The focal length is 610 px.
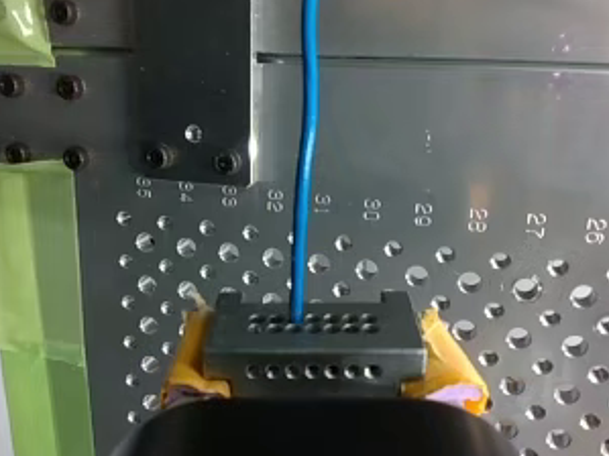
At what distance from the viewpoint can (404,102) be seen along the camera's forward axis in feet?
0.744

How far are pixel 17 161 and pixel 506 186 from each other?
21.0cm

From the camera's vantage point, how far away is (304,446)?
0.238 feet

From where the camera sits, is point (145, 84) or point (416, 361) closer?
point (416, 361)

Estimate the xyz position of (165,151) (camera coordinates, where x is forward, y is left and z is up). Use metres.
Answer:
(0.249, 0.056, 0.031)

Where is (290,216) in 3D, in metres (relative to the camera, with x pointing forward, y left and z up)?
(0.250, 0.006, 0.005)

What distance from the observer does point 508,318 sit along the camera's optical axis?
23.5cm

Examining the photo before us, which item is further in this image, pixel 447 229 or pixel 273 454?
pixel 447 229

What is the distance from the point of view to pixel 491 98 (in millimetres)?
218

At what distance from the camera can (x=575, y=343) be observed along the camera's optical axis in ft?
0.760

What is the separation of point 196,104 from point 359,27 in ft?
0.230

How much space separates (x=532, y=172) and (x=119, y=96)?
0.547ft

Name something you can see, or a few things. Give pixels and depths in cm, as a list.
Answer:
- metal table (528,139): 21.8 cm

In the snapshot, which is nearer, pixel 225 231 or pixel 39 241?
pixel 225 231

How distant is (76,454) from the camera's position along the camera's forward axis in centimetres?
31.6

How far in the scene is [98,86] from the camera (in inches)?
10.22

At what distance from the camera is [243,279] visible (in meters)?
0.264

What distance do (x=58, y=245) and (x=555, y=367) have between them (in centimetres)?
22.1
